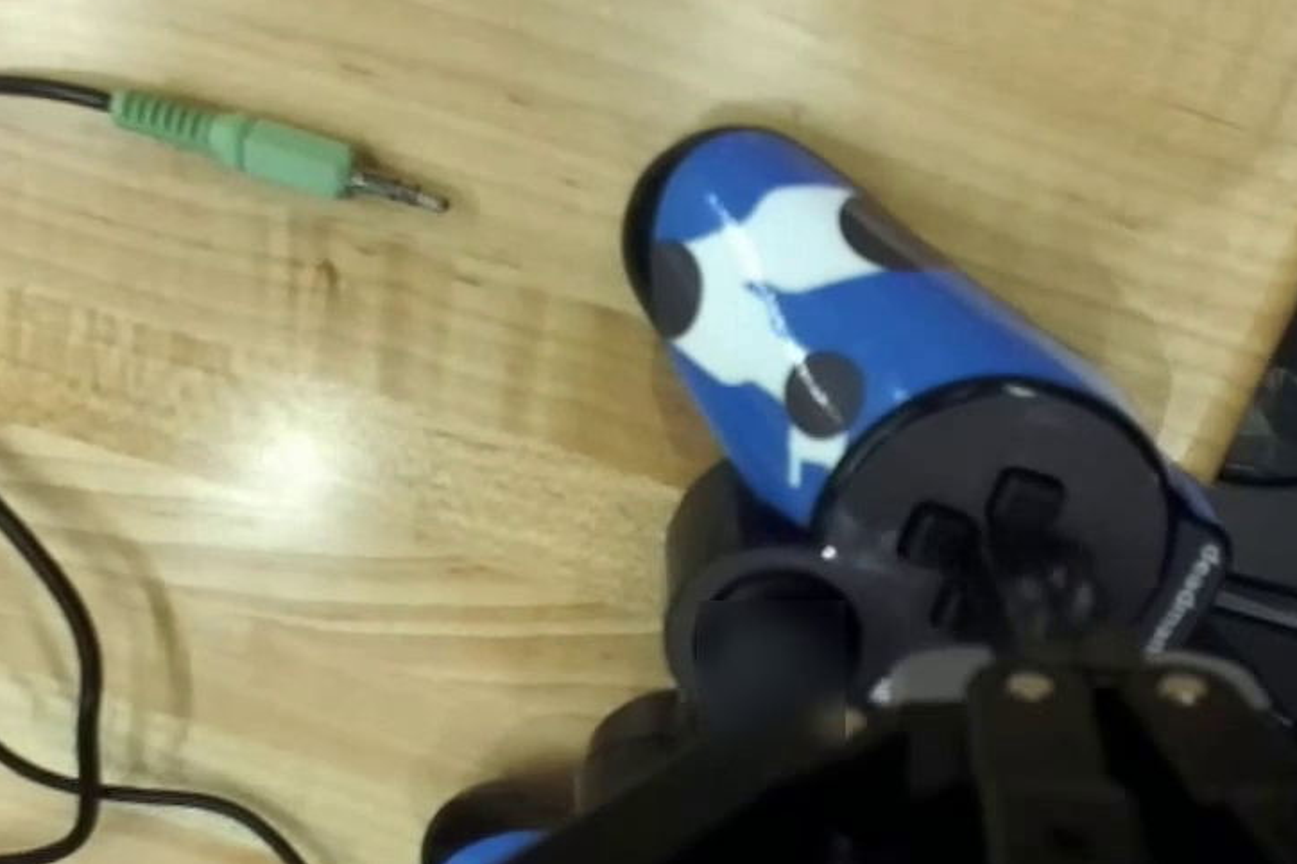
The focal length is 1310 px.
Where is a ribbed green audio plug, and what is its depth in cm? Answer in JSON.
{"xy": [249, 144], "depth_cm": 19.6}
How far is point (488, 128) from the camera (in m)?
0.200
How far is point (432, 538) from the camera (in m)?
0.230
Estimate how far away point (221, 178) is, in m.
0.208
